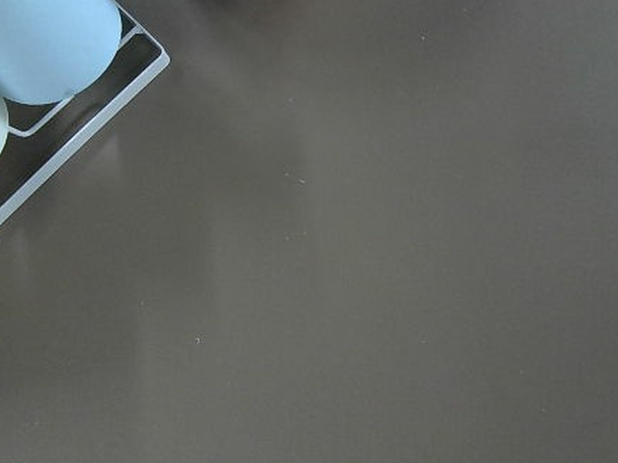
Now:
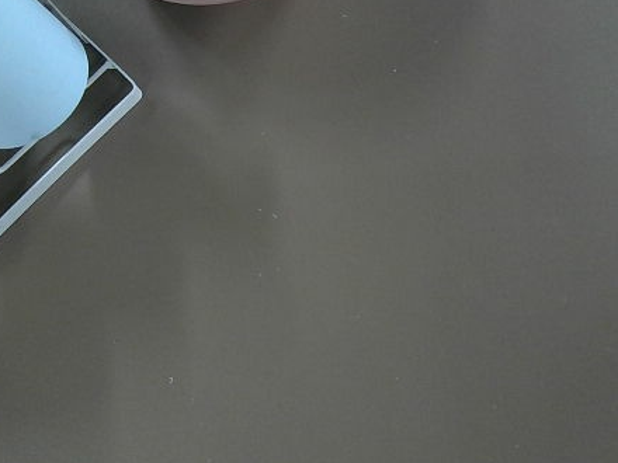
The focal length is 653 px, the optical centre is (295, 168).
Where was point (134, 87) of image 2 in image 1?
[162, 53]
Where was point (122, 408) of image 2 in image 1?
[149, 369]
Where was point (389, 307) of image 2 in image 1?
[416, 273]
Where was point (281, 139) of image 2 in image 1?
[309, 105]
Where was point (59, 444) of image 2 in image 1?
[86, 403]
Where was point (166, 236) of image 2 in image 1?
[193, 200]
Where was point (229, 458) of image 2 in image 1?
[255, 419]
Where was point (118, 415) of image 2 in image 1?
[145, 376]
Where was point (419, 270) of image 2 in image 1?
[446, 236]
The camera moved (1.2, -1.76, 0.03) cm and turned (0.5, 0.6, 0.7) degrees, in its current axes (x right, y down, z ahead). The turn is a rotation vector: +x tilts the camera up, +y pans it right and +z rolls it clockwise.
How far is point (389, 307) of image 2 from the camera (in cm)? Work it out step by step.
In image 1: (416, 273)
Lens distortion: small
With the camera's turn undone = (416, 273) rotated by (-0.5, -0.6, -0.7) degrees = (410, 277)
Disparity in y = 277 - 307 = -30 px
Pixels from centre = 277 - 168 = 109 px
Depth = (focal length · move down - pixels from centre · move ahead) / disparity = (653 · (-1.76) - 109 · 0.03) / (-30) = (-1149.28 - 3.27) / (-30) = -1152.55 / (-30) = 38.4 cm
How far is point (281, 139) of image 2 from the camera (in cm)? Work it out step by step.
In image 1: (309, 105)
Lens distortion: small
With the camera's turn undone = (309, 105) rotated by (-0.5, -0.6, -0.7) degrees = (301, 111)
Disparity in y = 111 - 139 = -28 px
Pixels from centre = 111 - 168 = -57 px
Depth = (focal length · move down - pixels from centre · move ahead) / disparity = (653 · (-1.76) - (-57) · 0.03) / (-28) = (-1149.28 - (-1.71)) / (-28) = -1147.57 / (-28) = 41.0 cm
